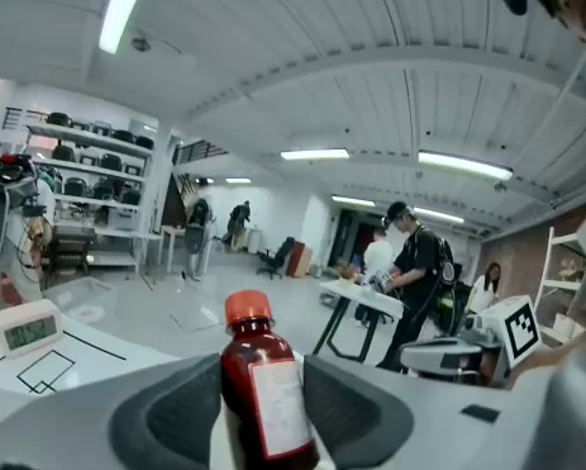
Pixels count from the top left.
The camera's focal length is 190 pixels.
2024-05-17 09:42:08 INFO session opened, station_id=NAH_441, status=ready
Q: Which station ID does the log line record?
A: NAH_441
Q: Which is closest to the camera between the surface at column 376, row 183 and the surface at column 120, row 139?
A: The surface at column 120, row 139
Q: Find which of the surface at column 396, row 152 and the surface at column 301, row 243 lies farther from the camera.
A: The surface at column 301, row 243
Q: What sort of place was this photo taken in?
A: A large indoor workshop or lab
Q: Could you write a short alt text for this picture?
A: A gripper's dark jaws sit around a small bottle in a bright workshop where people are working in the background.
Q: From where this photo was taken, how far away is the bottle located at column 266, row 403? Give it in cm. Round it. Write numbers in words.
A: Eight centimetres
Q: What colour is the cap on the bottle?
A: Orange-red
